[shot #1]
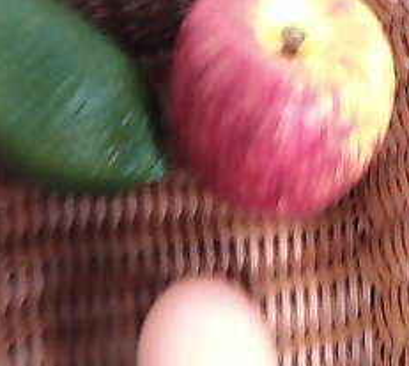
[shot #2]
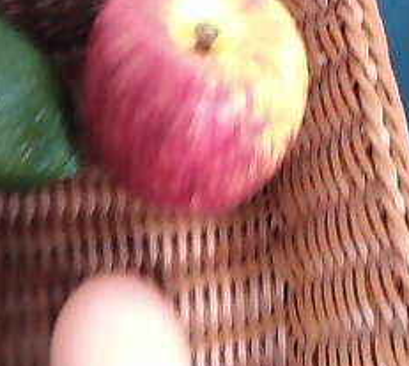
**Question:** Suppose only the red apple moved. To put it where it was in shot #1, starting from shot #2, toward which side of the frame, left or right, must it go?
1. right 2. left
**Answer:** 1

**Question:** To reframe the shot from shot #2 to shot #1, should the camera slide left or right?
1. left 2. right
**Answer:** 1

